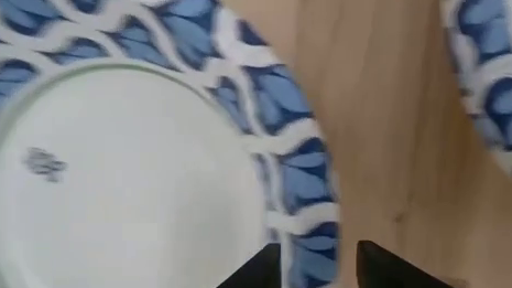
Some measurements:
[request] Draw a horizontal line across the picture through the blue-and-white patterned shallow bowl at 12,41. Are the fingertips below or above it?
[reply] The fingertips appear below the blue-and-white patterned shallow bowl at 12,41 in the picture.
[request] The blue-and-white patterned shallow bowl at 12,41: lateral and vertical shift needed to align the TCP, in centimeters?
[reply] To face the blue-and-white patterned shallow bowl at 12,41 head-on, the hand should translate 10.6 centimetres left and 6.4 centimetres up.
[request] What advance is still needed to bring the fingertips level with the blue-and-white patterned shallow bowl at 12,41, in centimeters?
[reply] Depth-wise, along the approach, the blue-and-white patterned shallow bowl at 12,41 lies in front of the fingers by 3.9 centimetres.
